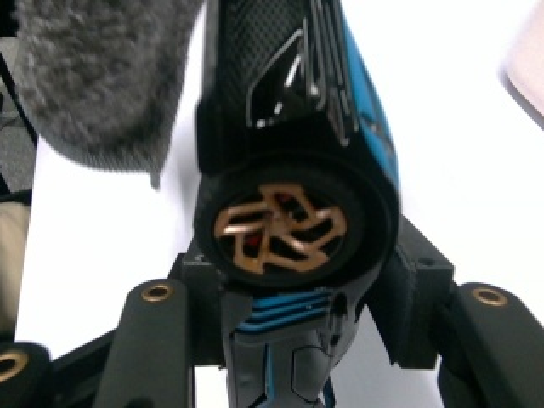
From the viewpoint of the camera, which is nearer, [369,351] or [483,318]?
[483,318]

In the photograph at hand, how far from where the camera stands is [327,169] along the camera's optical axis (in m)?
0.061

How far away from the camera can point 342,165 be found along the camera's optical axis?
0.061m

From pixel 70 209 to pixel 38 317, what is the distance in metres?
0.060

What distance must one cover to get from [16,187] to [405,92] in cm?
111.8

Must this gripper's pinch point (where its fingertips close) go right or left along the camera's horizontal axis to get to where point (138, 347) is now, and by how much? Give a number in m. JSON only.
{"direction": "left", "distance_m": 0.026}

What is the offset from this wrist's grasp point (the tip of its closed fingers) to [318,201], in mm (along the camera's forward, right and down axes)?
(-49, 2, -7)

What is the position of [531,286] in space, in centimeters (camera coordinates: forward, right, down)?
(18.1, 12.6, 4.0)

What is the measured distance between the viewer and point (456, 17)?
0.317 meters

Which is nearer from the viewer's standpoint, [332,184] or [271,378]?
[332,184]

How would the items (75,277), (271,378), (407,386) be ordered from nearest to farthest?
(271,378)
(407,386)
(75,277)

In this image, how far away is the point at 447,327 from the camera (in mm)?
67

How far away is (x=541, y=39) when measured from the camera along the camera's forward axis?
228mm

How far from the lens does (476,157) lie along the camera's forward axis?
228 mm

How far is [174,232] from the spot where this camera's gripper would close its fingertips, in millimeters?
101

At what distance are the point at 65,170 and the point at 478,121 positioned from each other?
0.263 metres

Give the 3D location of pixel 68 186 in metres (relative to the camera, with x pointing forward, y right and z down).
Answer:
(0.211, -0.118, -0.010)

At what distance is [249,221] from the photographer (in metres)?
0.064

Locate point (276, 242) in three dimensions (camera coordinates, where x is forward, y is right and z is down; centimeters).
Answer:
(6.6, 0.1, 0.7)

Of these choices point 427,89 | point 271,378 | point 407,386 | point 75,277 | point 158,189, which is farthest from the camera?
point 427,89

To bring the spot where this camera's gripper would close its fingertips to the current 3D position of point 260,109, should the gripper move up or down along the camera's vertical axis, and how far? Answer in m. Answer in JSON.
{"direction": "up", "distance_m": 0.021}

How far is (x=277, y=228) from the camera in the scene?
0.065 m

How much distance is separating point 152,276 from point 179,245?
20 millimetres

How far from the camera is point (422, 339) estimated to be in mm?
74

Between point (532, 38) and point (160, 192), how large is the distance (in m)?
0.247

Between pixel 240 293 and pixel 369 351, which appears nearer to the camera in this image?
pixel 240 293

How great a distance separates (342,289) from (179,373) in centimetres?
3.8
